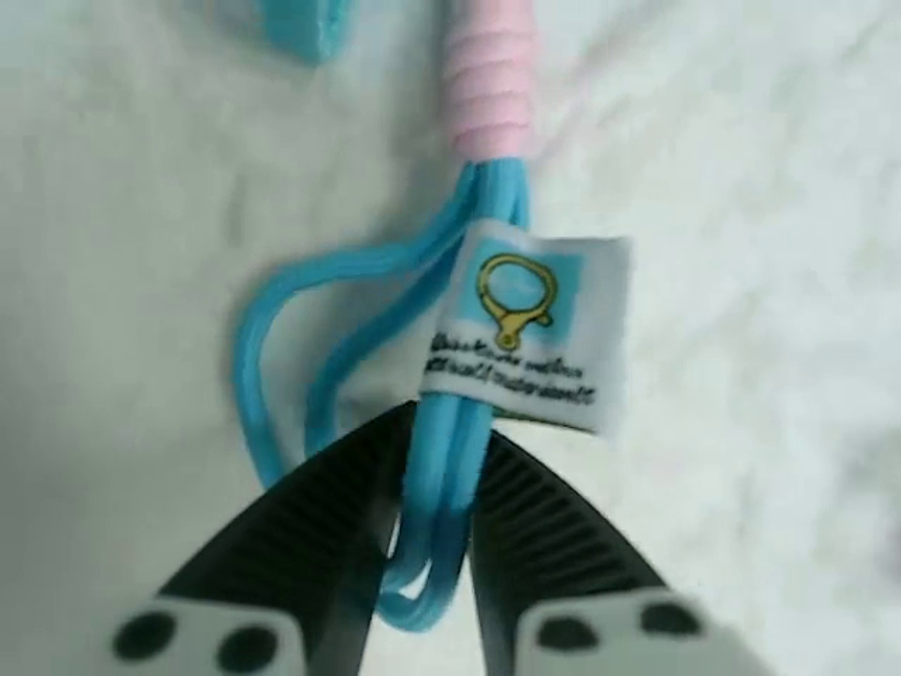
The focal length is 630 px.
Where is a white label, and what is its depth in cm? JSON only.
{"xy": [528, 331], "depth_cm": 11.3}
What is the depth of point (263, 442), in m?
0.136
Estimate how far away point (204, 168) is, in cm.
12.7
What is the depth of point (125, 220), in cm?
12.8
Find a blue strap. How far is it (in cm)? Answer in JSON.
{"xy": [327, 268], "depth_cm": 13.1}
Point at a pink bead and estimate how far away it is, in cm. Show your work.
Location: (492, 85)
Opposite edges: (445, 80), (534, 80)
Size in pixels = 534 - 445 = 89 px
Physical size ≈ 1.7 cm
Distance = focal length × physical size / size in pixels = 630 × 1.7 / 89 = 12.0 cm
